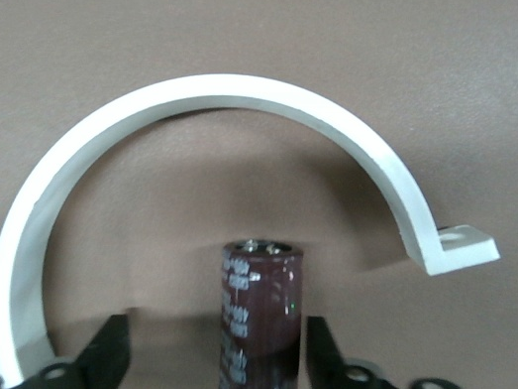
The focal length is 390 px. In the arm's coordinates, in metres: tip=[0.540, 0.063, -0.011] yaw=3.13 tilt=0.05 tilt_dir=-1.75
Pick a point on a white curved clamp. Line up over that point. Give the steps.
White curved clamp: pixel (217, 96)
Spot straight below the gripper: (216, 344)
Error right in the picture ≈ 0.005 m
Error up in the picture ≈ 0.098 m
Picture right, in the arm's axes = (cos(yaw), sin(yaw)) = (cos(3.13), sin(3.13)) = (-1.000, 0.012)
Picture up, in the arm's axes = (-sin(yaw), cos(yaw)) = (-0.012, -1.000)
Move = error right × picture right + error up × picture up = 0.005 × (-1.000, 0.012) + 0.098 × (-0.012, -1.000) = (-0.006, -0.098) m
Goal = tip + move = (0.540, 0.063) + (-0.006, -0.098) = (0.534, -0.035) m
Distance to move = √((-0.006)² + (-0.098)²) = 0.098 m
Lined up before the move (within 0.02 m)? 0.098 ≥ 0.02, so no
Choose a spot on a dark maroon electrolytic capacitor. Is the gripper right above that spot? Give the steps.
Dark maroon electrolytic capacitor: pixel (260, 329)
Spot straight below the gripper: (216, 344)
Error right in the picture ≈ 0.018 m
Error up in the picture ≈ 0.021 m
Picture right, in the arm's axes = (cos(yaw), sin(yaw)) = (cos(3.13), sin(3.13)) = (-1.000, 0.012)
Picture up, in the arm's axes = (-sin(yaw), cos(yaw)) = (-0.012, -1.000)
Move = error right × picture right + error up × picture up = 0.018 × (-1.000, 0.012) + 0.021 × (-0.012, -1.000) = (-0.018, -0.021) m
Goal = tip + move = (0.540, 0.063) + (-0.018, -0.021) = (0.522, 0.042) m
Distance to move = √((-0.018)² + (-0.021)²) = 0.028 m
Lined up (within 0.02 m)? 0.028 ≥ 0.02, so no
